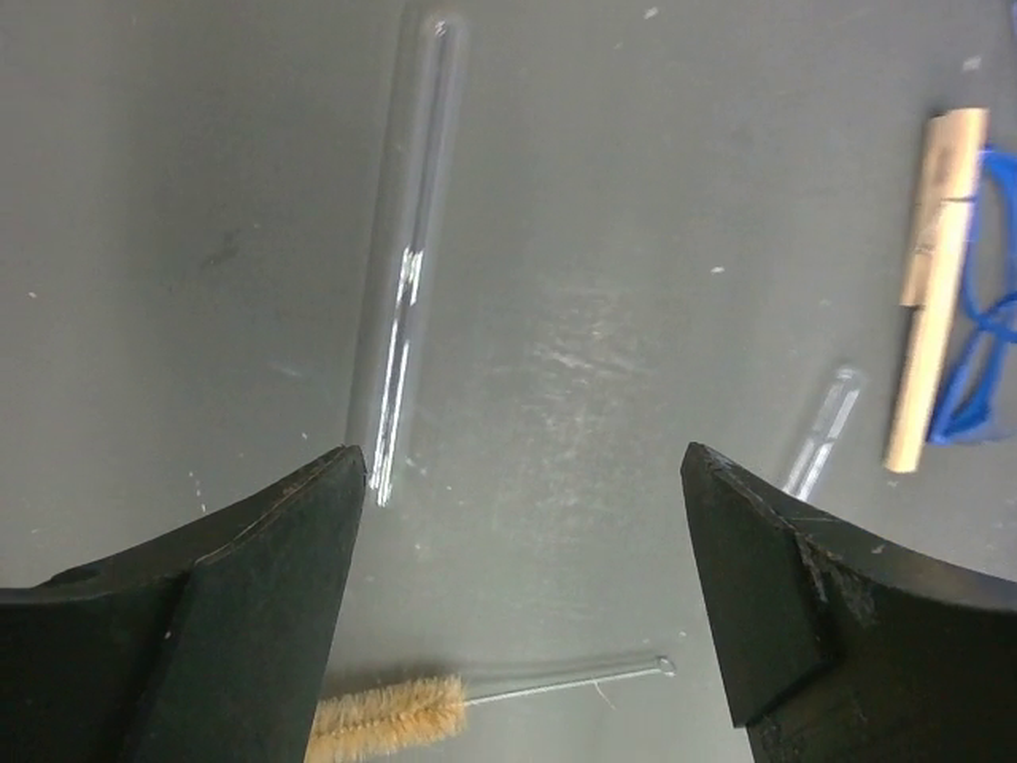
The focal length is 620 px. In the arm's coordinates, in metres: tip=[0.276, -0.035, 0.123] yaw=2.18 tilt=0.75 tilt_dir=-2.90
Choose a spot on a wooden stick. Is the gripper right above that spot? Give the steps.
Wooden stick: pixel (955, 135)
Going straight down, the gripper lands at: (440, 385)
Offset right in the picture ≈ 0.232 m
Offset up in the picture ≈ 0.104 m
Picture right, in the arm's axes = (cos(yaw), sin(yaw)) = (cos(2.18), sin(2.18)) = (-0.572, 0.820)
Picture up, in the arm's axes = (-sin(yaw), cos(yaw)) = (-0.820, -0.572)
Move = offset right × picture right + offset up × picture up = 0.232 × (-0.572, 0.820) + 0.104 × (-0.820, -0.572) = (-0.218, 0.131) m
Goal = tip + move = (0.276, -0.035) + (-0.218, 0.131) = (0.058, 0.096) m
Length of the move = √((-0.218)² + 0.131²) = 0.254 m
Lined up (within 0.02 m)? 0.254 ≥ 0.02, so no
